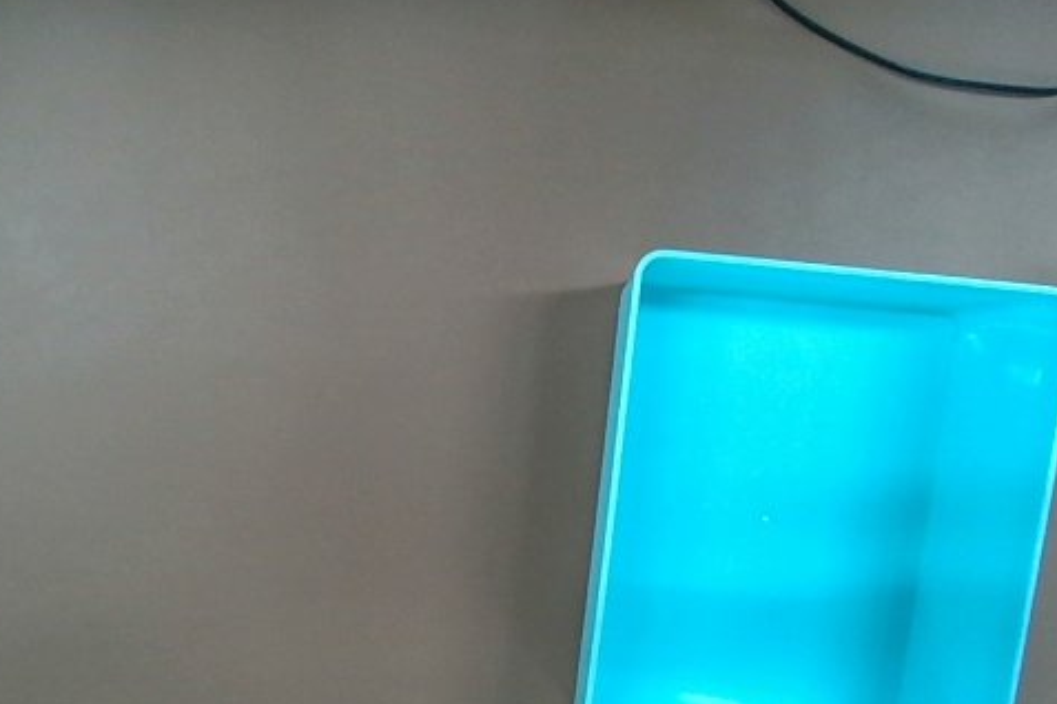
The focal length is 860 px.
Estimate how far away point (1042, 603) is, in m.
0.57
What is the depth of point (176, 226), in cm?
54.6
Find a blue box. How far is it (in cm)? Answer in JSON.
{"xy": [834, 437], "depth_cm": 55.8}
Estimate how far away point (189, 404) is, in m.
0.56
